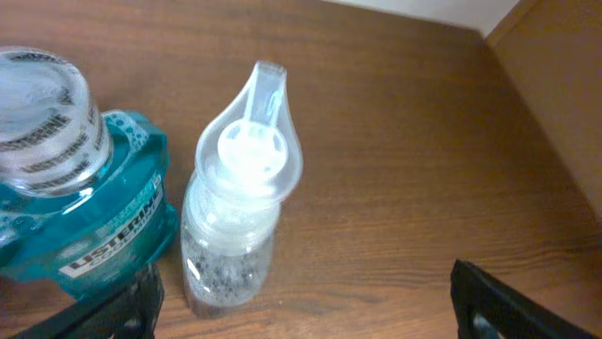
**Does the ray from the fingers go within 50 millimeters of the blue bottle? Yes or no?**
no

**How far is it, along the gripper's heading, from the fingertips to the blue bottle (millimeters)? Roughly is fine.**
roughly 20 millimeters

